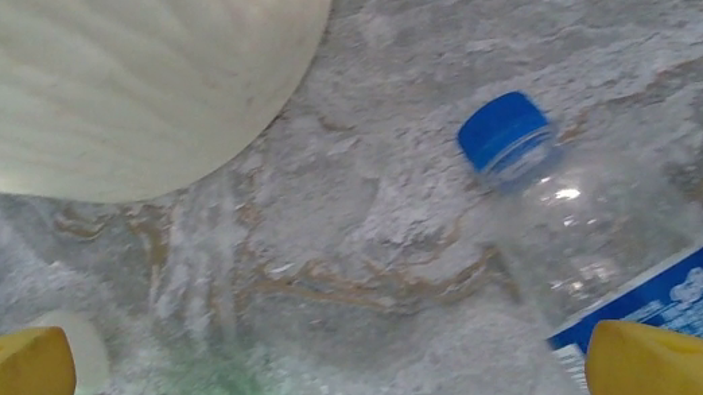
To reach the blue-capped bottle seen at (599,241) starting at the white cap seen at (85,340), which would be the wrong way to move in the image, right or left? left
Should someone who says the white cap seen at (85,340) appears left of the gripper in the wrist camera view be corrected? no
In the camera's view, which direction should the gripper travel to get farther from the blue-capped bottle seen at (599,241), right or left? left
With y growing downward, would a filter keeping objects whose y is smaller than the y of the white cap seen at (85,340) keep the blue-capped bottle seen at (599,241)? yes
